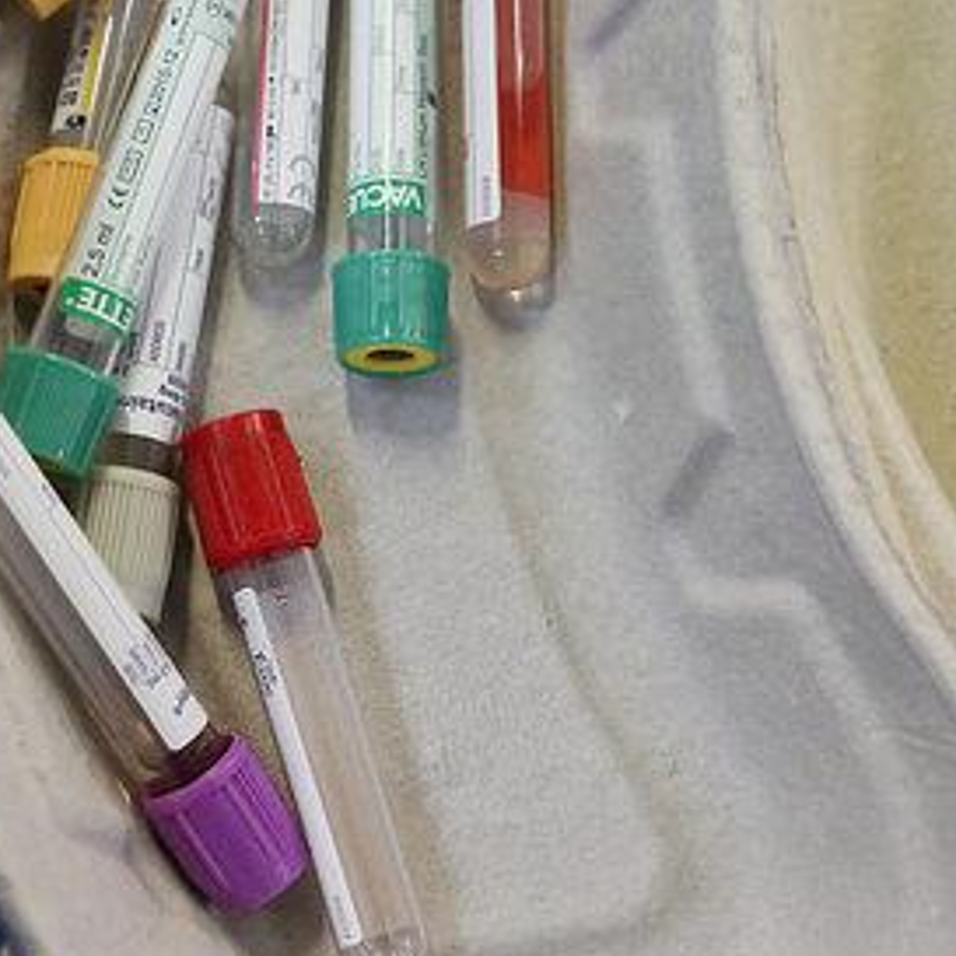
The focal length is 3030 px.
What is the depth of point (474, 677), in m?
0.609
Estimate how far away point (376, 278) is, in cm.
59.6
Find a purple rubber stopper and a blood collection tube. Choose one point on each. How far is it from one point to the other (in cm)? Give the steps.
Purple rubber stopper: pixel (232, 831), depth ≈ 57.4 cm
Blood collection tube: pixel (306, 684), depth ≈ 59.5 cm
Difference across the image ≈ 3.0 cm
Depth difference = 59.5 - 57.4 = 2.1 cm
Straight-line distance = √(difference across the image² + depth difference²) = √(3.0² + 2.1²) = 3.7 cm
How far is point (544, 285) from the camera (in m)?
0.613
